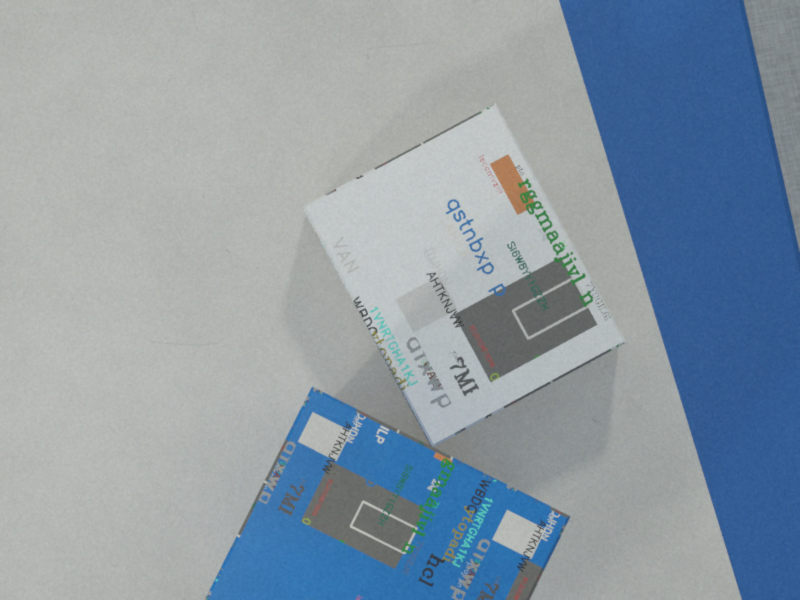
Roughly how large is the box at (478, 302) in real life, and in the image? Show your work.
Real size ≈ 8.7 cm
Endpoints: (399, 155), (528, 394)
Apparent size = sqrt((528 - 399)^2 + (394 - 155)^2) = 272 px
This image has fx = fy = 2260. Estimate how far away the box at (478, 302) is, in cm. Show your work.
Distance from the camera = focal length * real size / apparent size = 2260 * 8.7 / 272 = 72.3 cm
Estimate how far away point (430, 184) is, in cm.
72.7
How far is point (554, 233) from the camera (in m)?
0.726
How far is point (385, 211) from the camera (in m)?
0.726
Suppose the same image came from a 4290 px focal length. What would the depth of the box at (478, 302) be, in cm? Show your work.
Distance from the camera = focal length * real size / apparent size = 4290 * 8.7 / 272 = 137.2 cm
